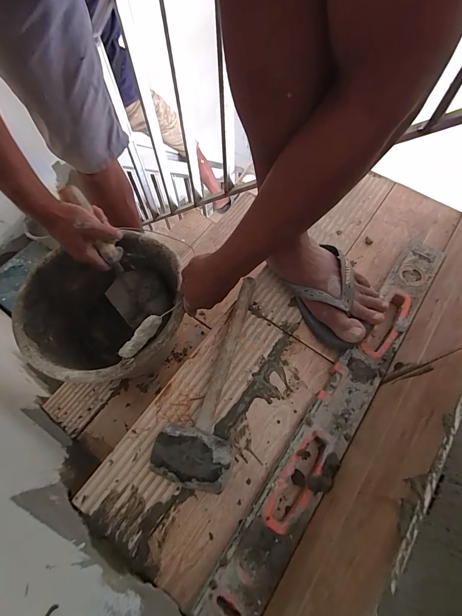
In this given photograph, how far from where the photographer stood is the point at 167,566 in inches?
13.50

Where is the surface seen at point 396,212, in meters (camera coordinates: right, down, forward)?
(0.314, -0.181, 0.576)

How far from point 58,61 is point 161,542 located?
683 mm

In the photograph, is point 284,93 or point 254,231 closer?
point 284,93

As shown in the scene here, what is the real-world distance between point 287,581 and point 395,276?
42.1 cm

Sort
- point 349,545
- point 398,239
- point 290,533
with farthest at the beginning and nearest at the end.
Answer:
point 398,239 → point 290,533 → point 349,545

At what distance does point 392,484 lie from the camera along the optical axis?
0.230 metres

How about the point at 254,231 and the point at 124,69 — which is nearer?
the point at 254,231

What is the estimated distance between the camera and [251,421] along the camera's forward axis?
0.409 m

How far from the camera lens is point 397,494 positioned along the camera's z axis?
218 millimetres

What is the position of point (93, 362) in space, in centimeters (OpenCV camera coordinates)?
(-28.3, 11.3, 62.5)

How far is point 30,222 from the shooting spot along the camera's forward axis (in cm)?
192.8

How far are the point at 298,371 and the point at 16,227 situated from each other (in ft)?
7.376

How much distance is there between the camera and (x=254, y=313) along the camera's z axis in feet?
1.567

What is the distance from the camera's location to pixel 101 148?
23.59 inches

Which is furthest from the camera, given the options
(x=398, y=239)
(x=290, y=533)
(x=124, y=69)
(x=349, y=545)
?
(x=124, y=69)

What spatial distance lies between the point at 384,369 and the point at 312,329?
0.111 m

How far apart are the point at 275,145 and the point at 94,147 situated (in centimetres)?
44.7

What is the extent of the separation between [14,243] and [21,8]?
2.004 meters

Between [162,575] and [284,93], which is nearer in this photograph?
[284,93]

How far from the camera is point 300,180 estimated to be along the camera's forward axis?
0.995ft

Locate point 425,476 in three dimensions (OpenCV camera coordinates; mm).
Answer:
(129, 112, 202)

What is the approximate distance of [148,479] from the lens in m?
0.380
